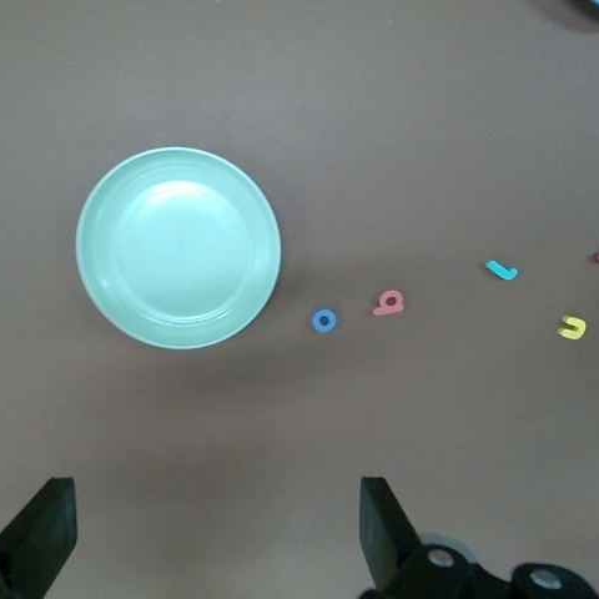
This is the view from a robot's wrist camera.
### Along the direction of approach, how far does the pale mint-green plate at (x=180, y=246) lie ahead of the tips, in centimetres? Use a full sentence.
The along-axis distance from the fingertips to the pale mint-green plate at (x=180, y=246) works out to 33.5 centimetres.

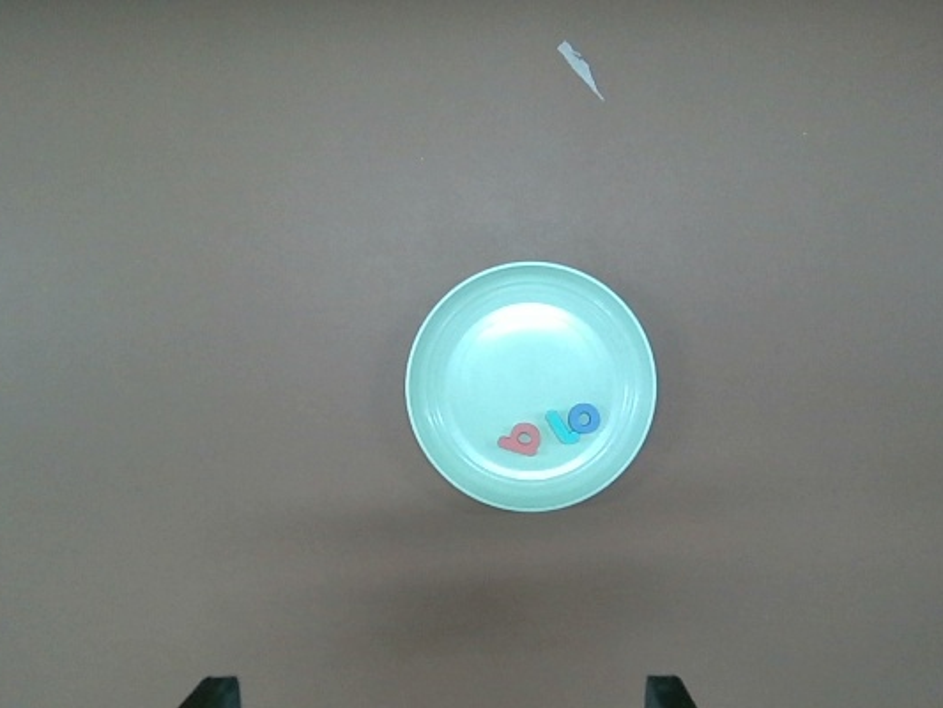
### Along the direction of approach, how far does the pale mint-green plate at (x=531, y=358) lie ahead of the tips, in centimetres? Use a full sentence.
The along-axis distance from the fingertips to the pale mint-green plate at (x=531, y=358) works out to 40.2 centimetres.

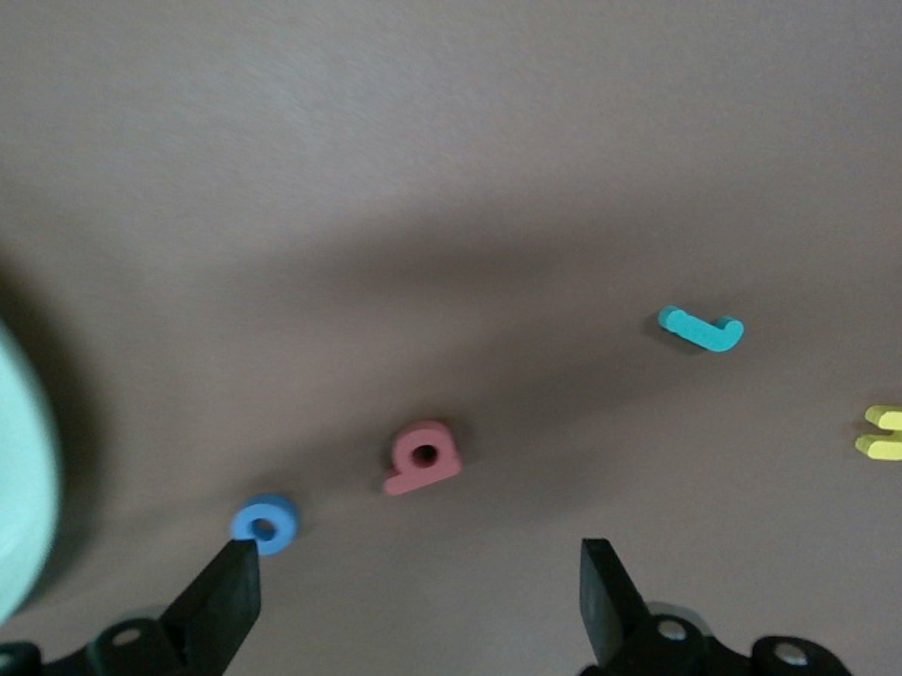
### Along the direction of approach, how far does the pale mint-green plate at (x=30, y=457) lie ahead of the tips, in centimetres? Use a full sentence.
The along-axis distance from the fingertips to the pale mint-green plate works out to 2.8 centimetres.

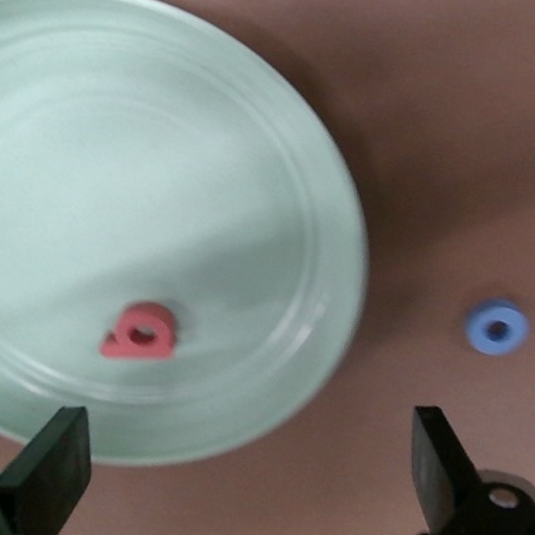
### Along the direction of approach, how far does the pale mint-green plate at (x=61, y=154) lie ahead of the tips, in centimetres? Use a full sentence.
The along-axis distance from the fingertips to the pale mint-green plate works out to 5.0 centimetres.

